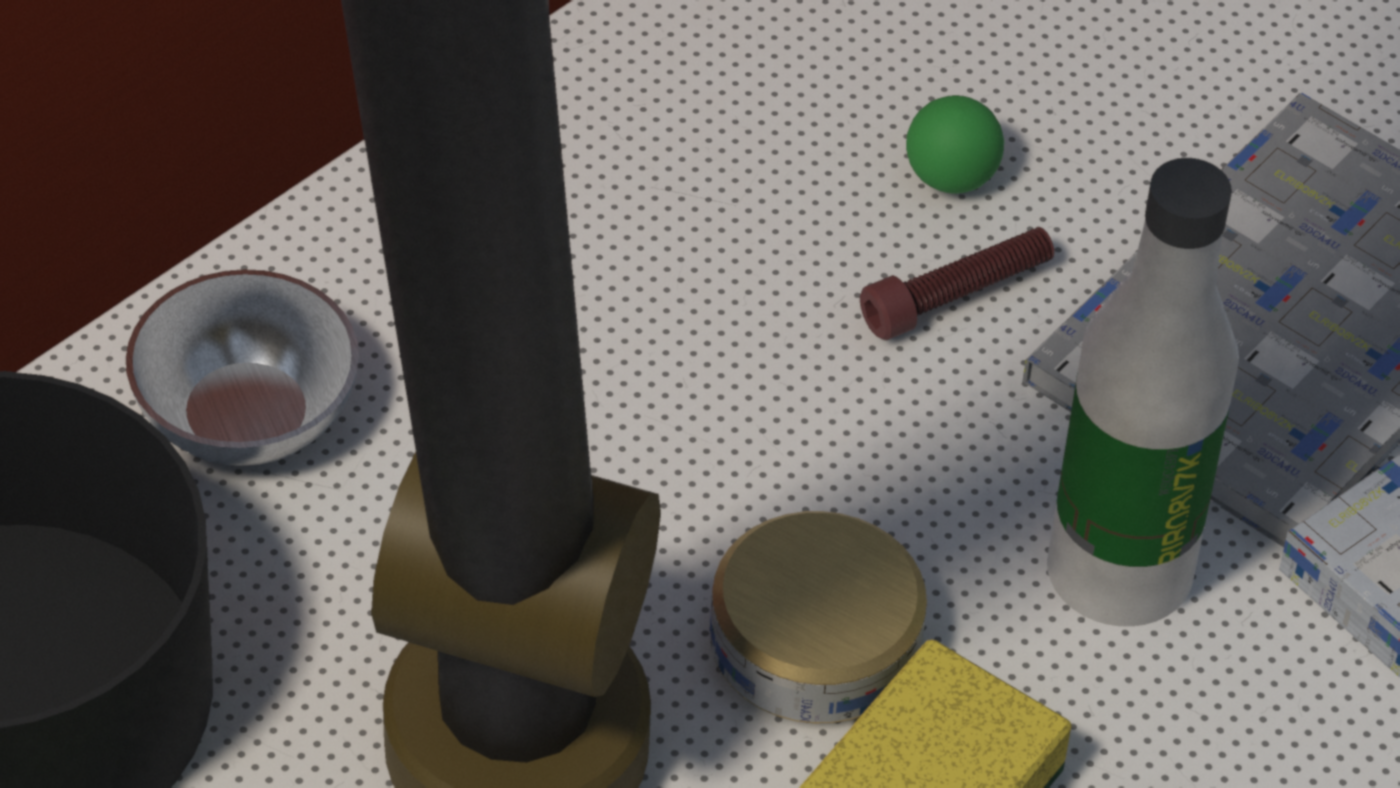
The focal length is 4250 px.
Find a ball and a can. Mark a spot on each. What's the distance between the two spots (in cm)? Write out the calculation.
Ball: at (955, 144), depth ≈ 182.8 cm
Can: at (815, 615), depth ≈ 166.9 cm
Gap across the image ≈ 20.5 cm
Depth gap = 182.8 - 166.9 = 15.9 cm
Distance = sqrt(gap across the image^2 + depth gap^2) = sqrt(20.5^2 + 15.9^2) = 25.9 cm
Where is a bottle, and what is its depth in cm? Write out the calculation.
Position in the image: (1149, 413)
Edge pixels: (1076, 378), (1229, 404)
Span in pixels = sqrt((1229 - 1076)^2 + (404 - 378)^2) = 155 px
True span ≈ 5.9 cm
Depth = focal length * true span / span in pixels = 4250 * 5.9 / 155 = 161.8 cm
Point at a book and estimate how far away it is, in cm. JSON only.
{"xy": [1293, 318], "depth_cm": 180.1}
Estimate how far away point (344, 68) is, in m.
2.265
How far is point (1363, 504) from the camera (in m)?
1.724
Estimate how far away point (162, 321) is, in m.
1.760
